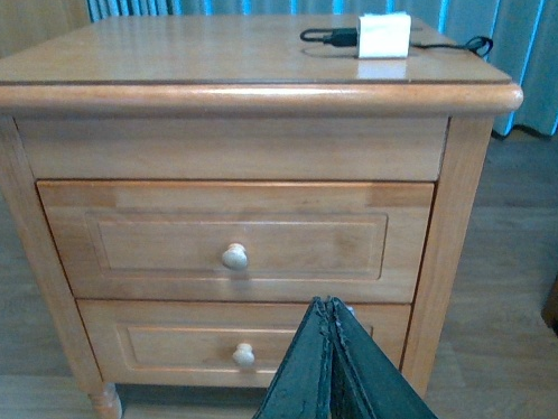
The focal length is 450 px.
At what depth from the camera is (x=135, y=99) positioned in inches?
14.05

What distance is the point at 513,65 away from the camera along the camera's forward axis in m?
1.48

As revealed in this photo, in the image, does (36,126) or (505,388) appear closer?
(36,126)

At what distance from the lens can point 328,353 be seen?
0.264ft

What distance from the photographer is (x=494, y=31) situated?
4.765 ft

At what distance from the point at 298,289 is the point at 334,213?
0.329 feet

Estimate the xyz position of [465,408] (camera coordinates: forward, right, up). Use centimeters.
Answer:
(65.6, 27.6, -29.5)

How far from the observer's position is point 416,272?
1.499 ft

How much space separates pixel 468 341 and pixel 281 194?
0.54 metres

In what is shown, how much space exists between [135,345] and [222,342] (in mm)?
106

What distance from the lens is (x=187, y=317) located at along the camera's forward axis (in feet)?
1.64

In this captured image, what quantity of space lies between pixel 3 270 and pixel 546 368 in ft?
3.48

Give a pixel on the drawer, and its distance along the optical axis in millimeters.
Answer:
(236, 242), 439 millimeters

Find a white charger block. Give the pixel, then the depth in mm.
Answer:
[383, 34], 414 mm

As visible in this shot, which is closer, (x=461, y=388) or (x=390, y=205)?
(x=390, y=205)

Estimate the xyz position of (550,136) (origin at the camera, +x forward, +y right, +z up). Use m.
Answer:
(1.565, 0.962, 0.260)

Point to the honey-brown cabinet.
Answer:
(222,52)

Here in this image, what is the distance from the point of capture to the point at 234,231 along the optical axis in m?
0.43

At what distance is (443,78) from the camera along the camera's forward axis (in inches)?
14.14

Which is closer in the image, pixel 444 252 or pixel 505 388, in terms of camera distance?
pixel 444 252
